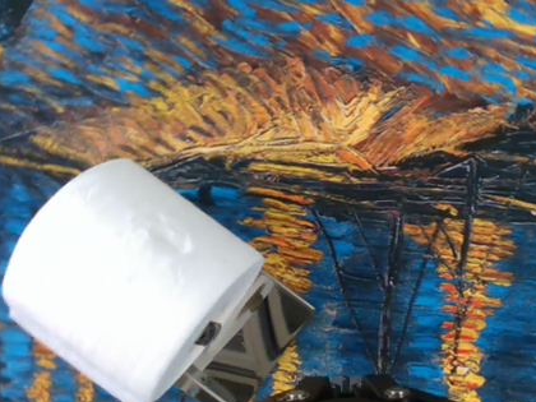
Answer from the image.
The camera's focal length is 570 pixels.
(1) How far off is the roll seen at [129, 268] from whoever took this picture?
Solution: Roughly 320 mm.
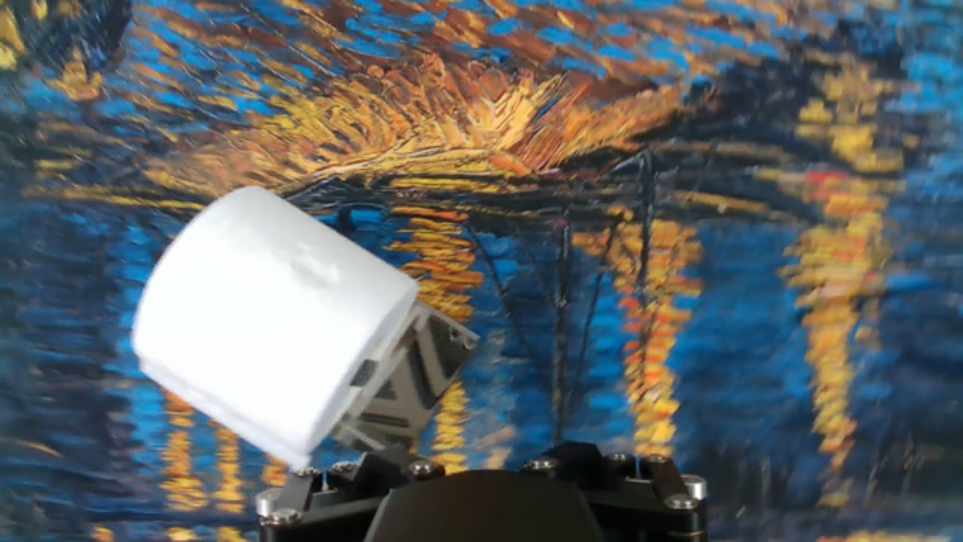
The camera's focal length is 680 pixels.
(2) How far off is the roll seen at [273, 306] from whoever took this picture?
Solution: Roughly 339 mm.
